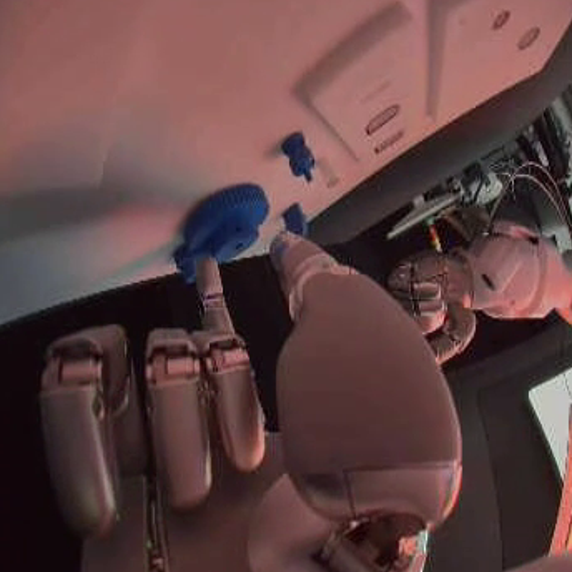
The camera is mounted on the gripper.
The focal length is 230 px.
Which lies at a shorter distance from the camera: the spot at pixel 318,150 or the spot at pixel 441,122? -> the spot at pixel 318,150
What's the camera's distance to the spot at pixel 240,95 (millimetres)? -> 71 millimetres
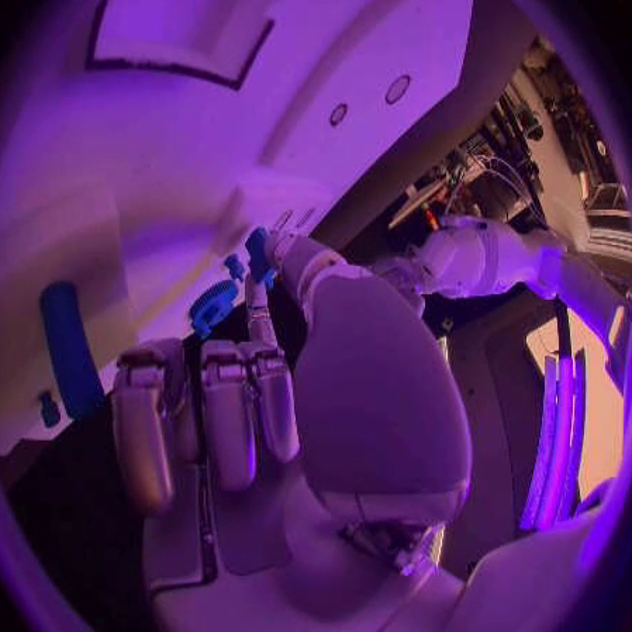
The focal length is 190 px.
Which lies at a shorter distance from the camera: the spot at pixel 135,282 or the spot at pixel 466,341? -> the spot at pixel 135,282
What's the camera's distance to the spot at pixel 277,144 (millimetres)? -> 83 millimetres
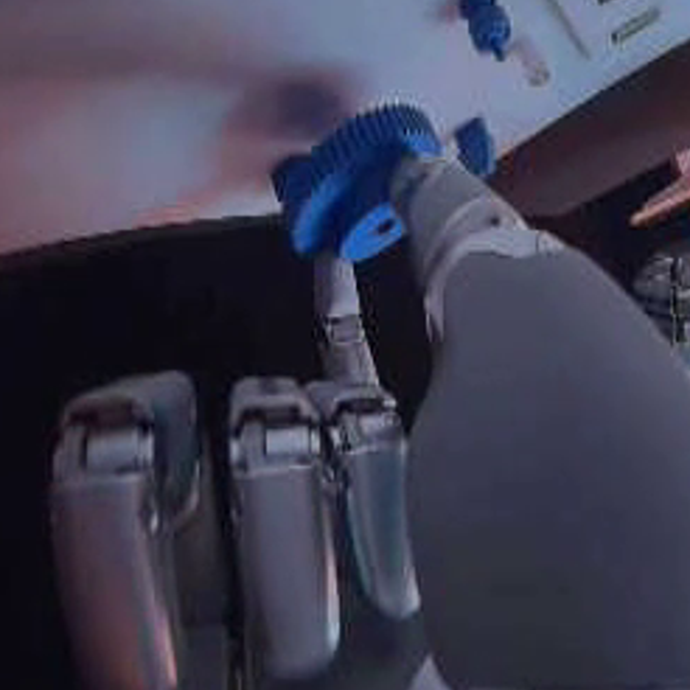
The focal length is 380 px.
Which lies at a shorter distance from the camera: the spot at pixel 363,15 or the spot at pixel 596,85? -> the spot at pixel 363,15
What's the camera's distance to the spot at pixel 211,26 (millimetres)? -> 84 millimetres
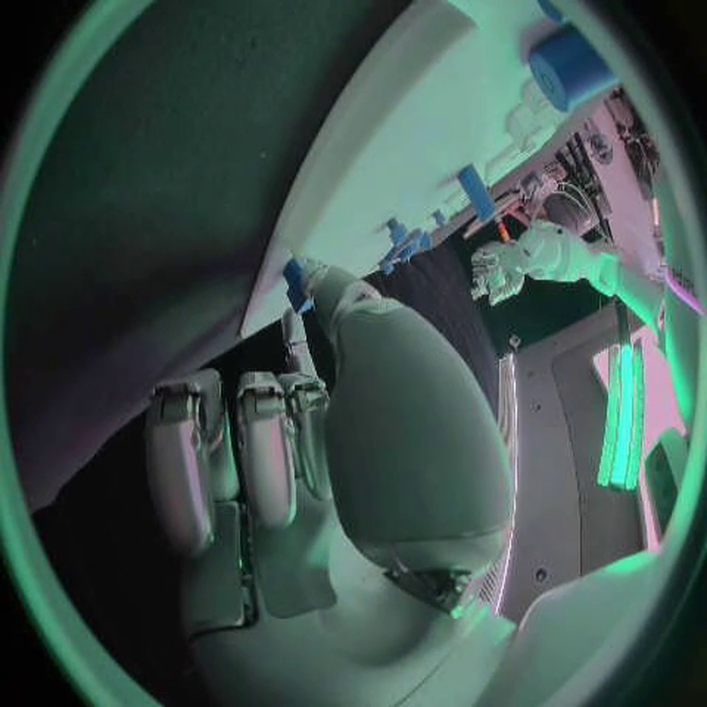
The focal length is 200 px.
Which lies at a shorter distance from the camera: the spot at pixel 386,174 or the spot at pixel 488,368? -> the spot at pixel 386,174
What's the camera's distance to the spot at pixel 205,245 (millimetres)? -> 68 millimetres
